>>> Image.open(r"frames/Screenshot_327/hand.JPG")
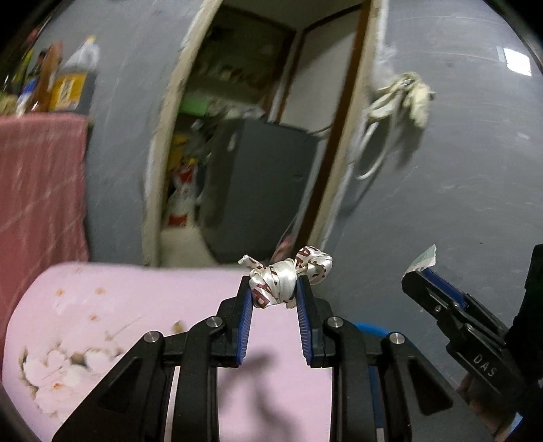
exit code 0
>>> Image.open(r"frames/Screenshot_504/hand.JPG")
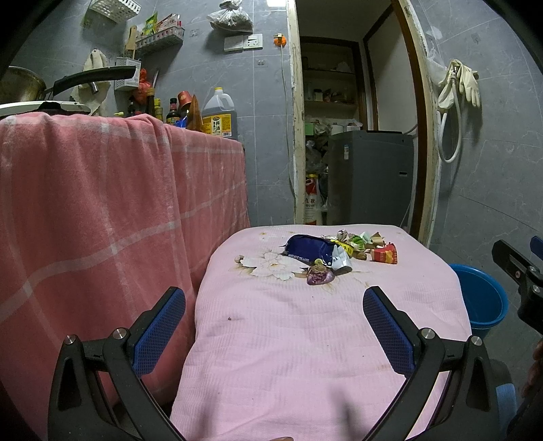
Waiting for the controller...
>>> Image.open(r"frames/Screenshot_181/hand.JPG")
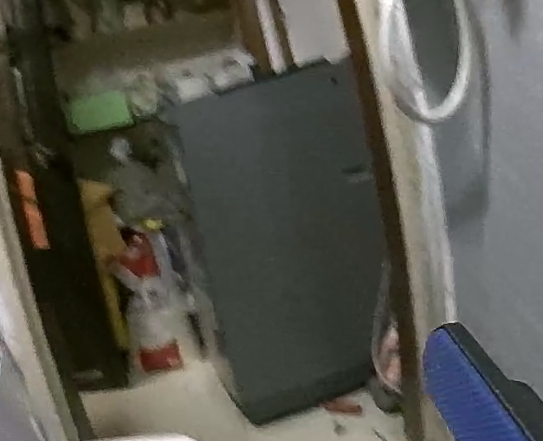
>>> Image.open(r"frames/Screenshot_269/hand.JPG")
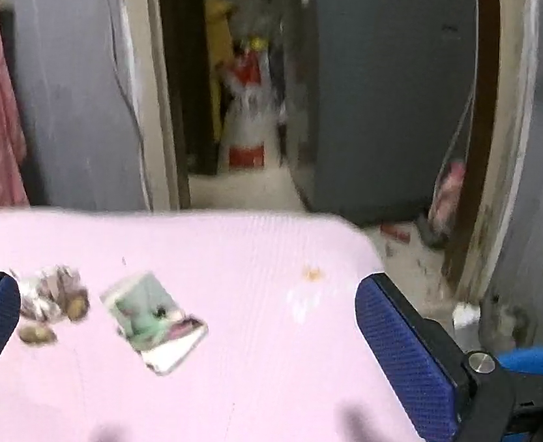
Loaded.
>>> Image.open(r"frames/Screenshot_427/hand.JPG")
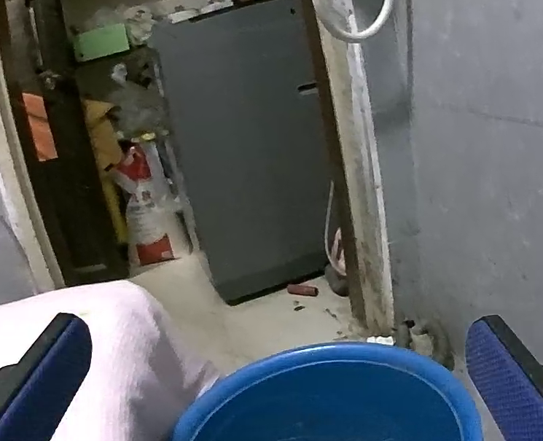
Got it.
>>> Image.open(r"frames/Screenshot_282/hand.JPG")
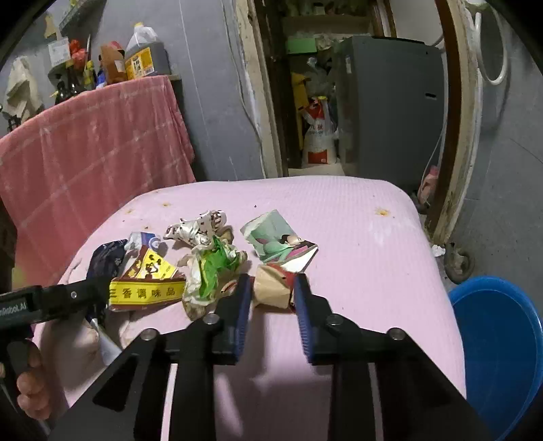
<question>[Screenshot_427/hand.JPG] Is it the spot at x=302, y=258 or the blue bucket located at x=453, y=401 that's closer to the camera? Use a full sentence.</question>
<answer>Comparing the spot at x=302, y=258 with the blue bucket located at x=453, y=401, the nearer to the camera is the blue bucket located at x=453, y=401.</answer>
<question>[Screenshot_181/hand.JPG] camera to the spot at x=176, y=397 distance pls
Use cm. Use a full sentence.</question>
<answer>The image puts the spot at x=176, y=397 at a depth of 148.8 cm.</answer>
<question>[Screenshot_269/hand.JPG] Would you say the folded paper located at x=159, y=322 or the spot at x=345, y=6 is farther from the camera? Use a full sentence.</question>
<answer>As for the folded paper located at x=159, y=322 and the spot at x=345, y=6, the farther away is the spot at x=345, y=6.</answer>
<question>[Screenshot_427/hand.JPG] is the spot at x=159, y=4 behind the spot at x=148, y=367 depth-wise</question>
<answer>yes</answer>
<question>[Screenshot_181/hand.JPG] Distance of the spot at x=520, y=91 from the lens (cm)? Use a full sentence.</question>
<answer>The distance between the lens and the spot at x=520, y=91 is 69.2 cm.</answer>
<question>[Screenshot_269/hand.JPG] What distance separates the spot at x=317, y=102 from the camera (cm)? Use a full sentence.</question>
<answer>Looking through the camera, the spot at x=317, y=102 is about 102.3 cm away.</answer>
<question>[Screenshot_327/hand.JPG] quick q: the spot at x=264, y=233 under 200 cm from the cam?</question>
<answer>yes</answer>
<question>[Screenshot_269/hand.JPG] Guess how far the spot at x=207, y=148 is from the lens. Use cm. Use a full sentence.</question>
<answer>The range from the camera to the spot at x=207, y=148 is 153.7 cm.</answer>
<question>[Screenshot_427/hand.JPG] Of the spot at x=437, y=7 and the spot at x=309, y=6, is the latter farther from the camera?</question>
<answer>yes</answer>
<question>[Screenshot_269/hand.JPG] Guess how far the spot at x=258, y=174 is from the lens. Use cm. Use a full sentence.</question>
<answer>From where the picture was taken, the spot at x=258, y=174 is about 159.2 cm away.</answer>
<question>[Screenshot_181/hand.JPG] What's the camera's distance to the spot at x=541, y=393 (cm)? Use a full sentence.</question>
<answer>The z-distance from the camera to the spot at x=541, y=393 is 77.4 cm.</answer>
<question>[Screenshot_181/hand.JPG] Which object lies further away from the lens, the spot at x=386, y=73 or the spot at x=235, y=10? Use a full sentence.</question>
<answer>Out of the spot at x=386, y=73 and the spot at x=235, y=10, the one further from the camera is the spot at x=235, y=10.</answer>
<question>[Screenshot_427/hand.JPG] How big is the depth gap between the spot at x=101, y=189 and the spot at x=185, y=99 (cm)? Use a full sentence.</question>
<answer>The difference in camera distance, the spot at x=101, y=189 minus the spot at x=185, y=99, is 51.6 cm.</answer>
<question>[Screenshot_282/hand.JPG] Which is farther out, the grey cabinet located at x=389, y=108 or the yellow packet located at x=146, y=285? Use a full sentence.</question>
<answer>Between the grey cabinet located at x=389, y=108 and the yellow packet located at x=146, y=285, the more distant from the lens is the grey cabinet.</answer>
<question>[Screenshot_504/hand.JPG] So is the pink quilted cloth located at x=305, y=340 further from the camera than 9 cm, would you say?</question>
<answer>yes</answer>
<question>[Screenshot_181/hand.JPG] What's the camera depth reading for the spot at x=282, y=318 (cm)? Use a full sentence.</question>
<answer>In camera coordinates, the spot at x=282, y=318 has a depth of 121.4 cm.</answer>
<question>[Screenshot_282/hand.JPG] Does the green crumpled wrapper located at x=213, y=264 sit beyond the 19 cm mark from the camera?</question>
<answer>no</answer>
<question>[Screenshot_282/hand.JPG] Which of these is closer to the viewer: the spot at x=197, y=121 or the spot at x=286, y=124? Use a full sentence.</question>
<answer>For the spot at x=197, y=121 versus the spot at x=286, y=124, closer to the camera is the spot at x=197, y=121.</answer>
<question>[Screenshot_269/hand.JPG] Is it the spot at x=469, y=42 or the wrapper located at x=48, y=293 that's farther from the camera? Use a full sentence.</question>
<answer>Between the wrapper located at x=48, y=293 and the spot at x=469, y=42, the one that lies farther from the camera is the spot at x=469, y=42.</answer>
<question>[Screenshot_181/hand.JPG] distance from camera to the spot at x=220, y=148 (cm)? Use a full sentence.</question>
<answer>Seen from the camera, the spot at x=220, y=148 lies at a depth of 111.9 cm.</answer>
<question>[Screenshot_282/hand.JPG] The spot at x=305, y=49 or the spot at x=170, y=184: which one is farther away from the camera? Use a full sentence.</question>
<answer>When the spot at x=305, y=49 and the spot at x=170, y=184 are compared by camera distance, the farther is the spot at x=305, y=49.</answer>
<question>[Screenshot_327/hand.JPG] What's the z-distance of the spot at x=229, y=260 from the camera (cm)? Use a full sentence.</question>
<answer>The camera is separated from the spot at x=229, y=260 by 123.6 cm.</answer>
